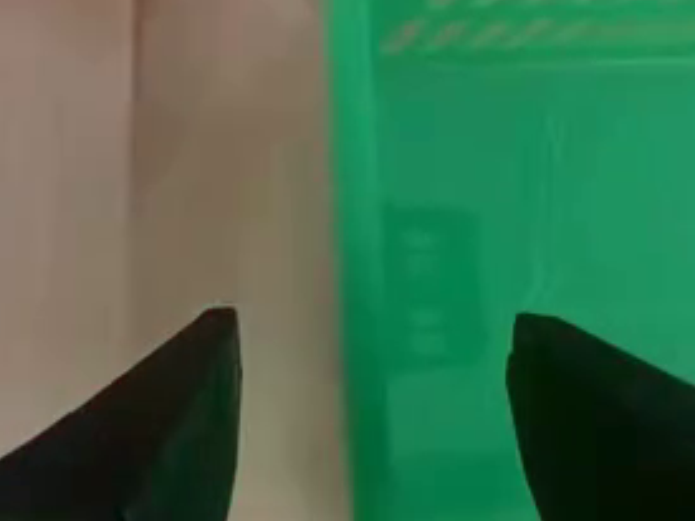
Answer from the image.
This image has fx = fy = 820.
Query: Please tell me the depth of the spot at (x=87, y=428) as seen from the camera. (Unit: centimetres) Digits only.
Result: 7.2
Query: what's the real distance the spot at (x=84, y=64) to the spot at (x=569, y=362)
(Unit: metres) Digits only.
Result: 0.091
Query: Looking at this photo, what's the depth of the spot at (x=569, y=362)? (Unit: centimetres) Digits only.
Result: 9.1
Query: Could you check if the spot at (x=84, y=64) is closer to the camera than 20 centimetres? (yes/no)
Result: yes
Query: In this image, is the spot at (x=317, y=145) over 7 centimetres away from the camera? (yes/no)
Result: yes
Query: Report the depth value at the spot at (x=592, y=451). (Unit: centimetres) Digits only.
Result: 8.5
